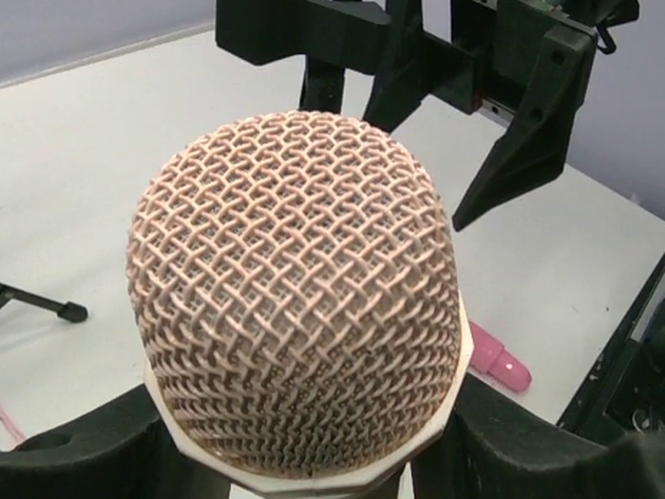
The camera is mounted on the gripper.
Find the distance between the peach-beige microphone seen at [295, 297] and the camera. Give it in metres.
0.067
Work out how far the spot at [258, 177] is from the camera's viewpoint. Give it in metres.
0.076
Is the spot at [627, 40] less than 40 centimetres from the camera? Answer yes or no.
No.
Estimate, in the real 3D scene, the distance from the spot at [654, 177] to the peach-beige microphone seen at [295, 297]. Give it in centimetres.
82.9
